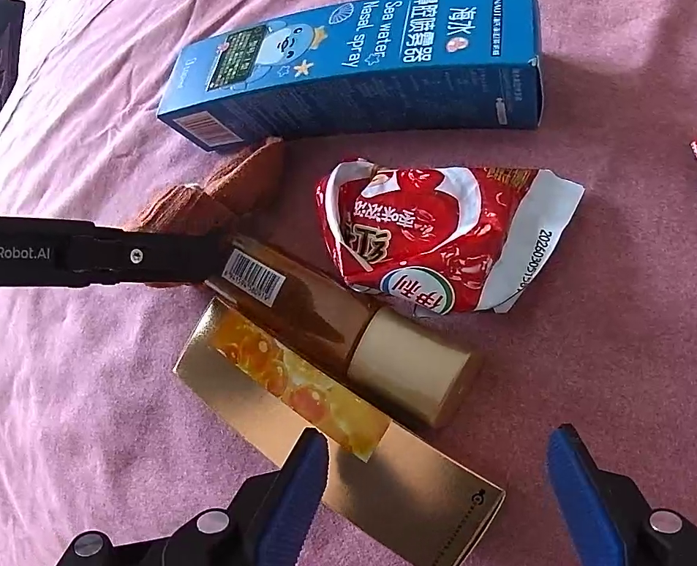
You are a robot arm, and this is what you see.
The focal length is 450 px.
- Which of the spot at (204, 489) or the spot at (520, 39) is the shorter distance from the camera?
= spot at (520, 39)
- How far is the spot at (255, 327) from me, looking through this camera? Measure in metres. Digits only.
= 0.157
- From the camera, how far is the spot at (87, 447)? Measure in metres. Digits only.
= 0.225
- which of the spot at (331, 146) and the spot at (339, 26) does the camera see from farther away
= spot at (331, 146)
- Report the depth value at the spot at (145, 480). Measure in metres. Digits only.
= 0.203
